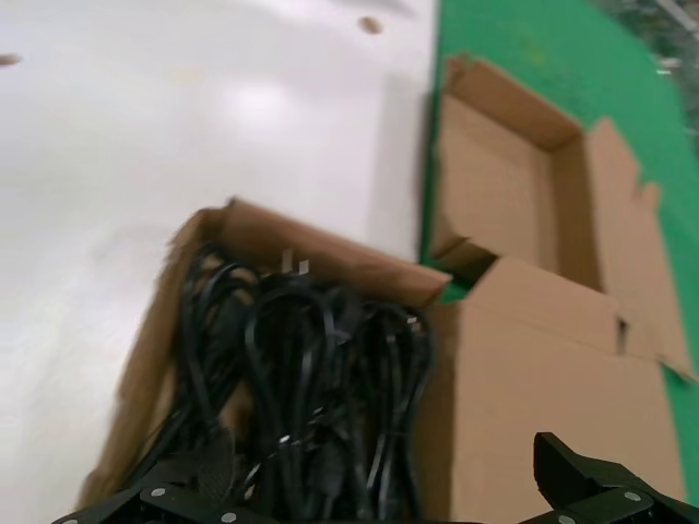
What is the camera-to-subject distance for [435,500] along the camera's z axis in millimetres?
281

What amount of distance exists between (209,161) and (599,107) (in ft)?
2.14

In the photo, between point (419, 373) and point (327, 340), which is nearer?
point (327, 340)

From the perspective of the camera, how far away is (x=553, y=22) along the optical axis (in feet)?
2.43

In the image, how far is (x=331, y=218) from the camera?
1.229 ft

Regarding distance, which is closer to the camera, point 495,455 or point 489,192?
point 495,455

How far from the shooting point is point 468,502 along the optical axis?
276mm

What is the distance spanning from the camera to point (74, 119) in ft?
1.01

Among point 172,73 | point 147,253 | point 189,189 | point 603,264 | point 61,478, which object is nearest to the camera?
point 61,478

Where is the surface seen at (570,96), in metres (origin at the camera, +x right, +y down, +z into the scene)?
(0.342, -0.263, 0.663)

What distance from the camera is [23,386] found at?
23.6 cm

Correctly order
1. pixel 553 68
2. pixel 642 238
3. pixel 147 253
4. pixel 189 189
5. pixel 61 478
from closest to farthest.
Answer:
pixel 61 478 → pixel 147 253 → pixel 189 189 → pixel 642 238 → pixel 553 68

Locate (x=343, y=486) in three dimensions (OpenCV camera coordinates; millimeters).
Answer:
(-5, 127, 243)

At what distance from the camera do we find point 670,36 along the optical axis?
3629 millimetres

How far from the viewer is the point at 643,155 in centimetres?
70.0

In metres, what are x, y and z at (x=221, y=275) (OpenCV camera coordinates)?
(-0.084, 0.007, 0.276)

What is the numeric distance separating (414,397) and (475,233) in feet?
0.70

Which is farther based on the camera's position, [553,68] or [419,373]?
[553,68]

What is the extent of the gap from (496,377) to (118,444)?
0.25 meters

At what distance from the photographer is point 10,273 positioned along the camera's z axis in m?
0.25

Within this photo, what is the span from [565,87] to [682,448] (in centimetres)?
52.1

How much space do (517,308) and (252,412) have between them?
21.9 centimetres

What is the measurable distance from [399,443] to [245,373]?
0.11 m
